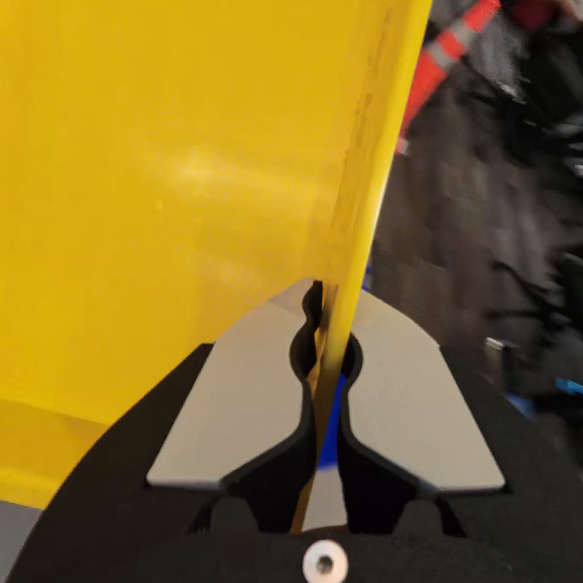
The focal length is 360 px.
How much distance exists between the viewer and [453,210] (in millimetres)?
2161

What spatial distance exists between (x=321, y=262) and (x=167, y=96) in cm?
10.9

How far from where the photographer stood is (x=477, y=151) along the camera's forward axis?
8.276 feet

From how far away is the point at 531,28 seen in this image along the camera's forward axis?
146.91 inches

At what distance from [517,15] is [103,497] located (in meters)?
5.194

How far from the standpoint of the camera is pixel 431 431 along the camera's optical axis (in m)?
0.068

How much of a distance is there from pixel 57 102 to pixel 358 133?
15.1 centimetres

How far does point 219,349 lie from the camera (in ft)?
0.311

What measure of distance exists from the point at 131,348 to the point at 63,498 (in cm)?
15.5

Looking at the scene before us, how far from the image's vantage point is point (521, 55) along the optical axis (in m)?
2.217

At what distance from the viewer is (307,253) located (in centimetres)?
18.9

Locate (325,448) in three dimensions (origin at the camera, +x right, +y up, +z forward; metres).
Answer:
(0.049, -0.206, 0.459)

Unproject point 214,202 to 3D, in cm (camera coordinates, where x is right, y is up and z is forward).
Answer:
(-3.7, 4.4, 19.4)

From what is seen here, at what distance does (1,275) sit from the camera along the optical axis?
21.6cm

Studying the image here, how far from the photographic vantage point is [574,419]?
204.5cm

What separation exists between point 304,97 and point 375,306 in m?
0.123

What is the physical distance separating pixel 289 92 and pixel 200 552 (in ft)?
0.611

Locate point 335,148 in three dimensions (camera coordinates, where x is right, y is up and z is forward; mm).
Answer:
(24, 69, 181)
